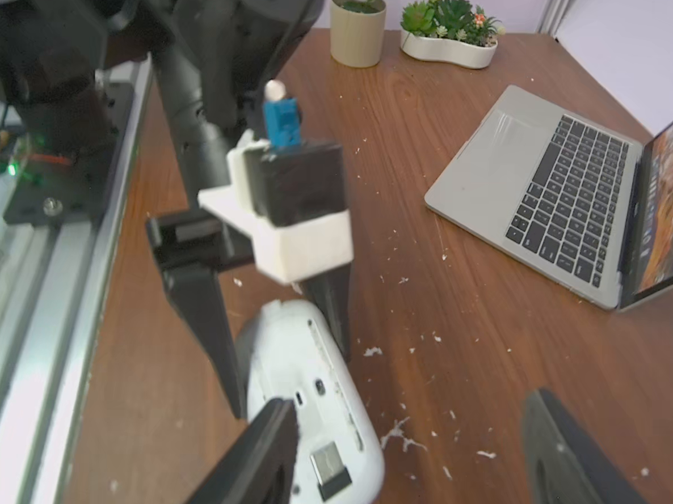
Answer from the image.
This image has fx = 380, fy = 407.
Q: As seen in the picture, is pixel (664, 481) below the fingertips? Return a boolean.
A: True.
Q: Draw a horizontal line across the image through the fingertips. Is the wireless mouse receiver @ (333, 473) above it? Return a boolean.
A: False.
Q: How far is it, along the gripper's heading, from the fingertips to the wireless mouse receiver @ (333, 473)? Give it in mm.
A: 42 mm or so.
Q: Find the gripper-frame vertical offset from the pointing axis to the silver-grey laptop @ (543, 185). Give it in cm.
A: You'd move 10.4 cm down.
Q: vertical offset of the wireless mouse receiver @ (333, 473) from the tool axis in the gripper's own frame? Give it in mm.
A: You'd move 98 mm down.
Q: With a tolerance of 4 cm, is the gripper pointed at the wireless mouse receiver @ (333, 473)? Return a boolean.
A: false
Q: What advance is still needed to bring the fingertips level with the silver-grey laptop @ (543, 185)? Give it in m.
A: Roughly 0.356 m ahead of the tips.
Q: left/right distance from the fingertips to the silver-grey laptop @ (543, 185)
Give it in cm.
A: Just about 17.5 cm right.
